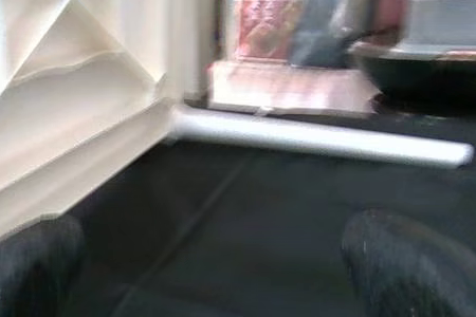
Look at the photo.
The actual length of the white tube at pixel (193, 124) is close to 13 inches.
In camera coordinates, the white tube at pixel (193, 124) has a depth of 20 inches.
